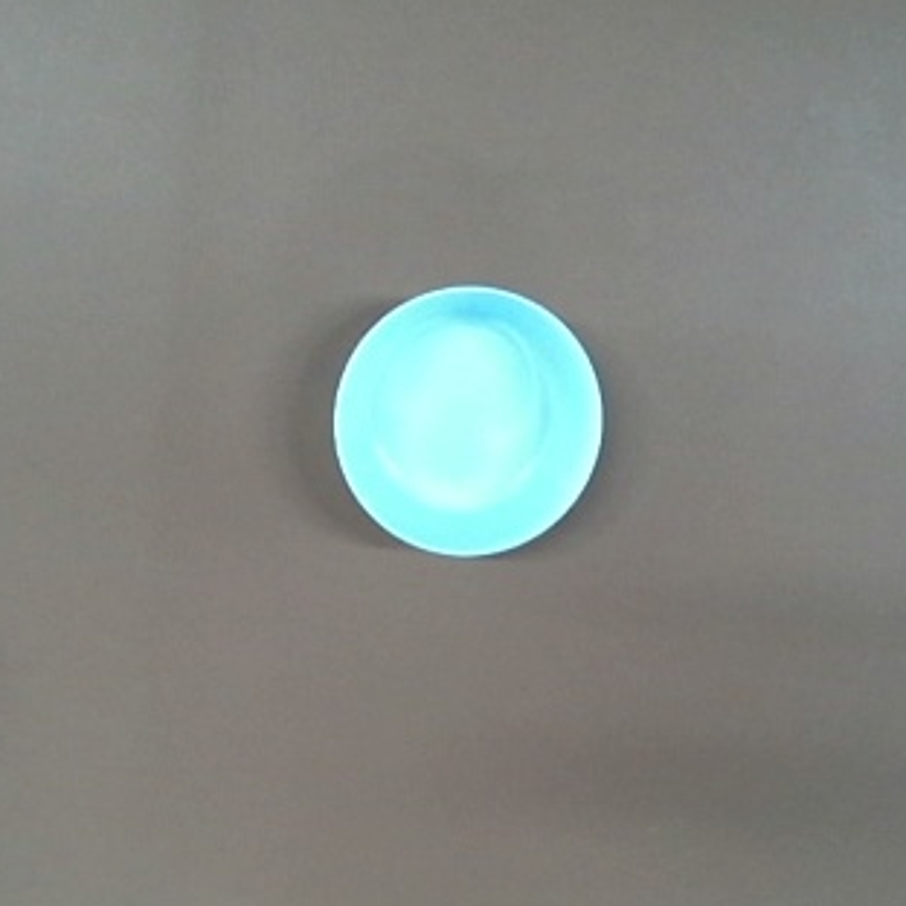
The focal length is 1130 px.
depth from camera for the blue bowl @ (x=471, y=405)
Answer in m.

0.534

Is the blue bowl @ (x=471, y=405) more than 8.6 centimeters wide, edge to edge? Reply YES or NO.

YES.

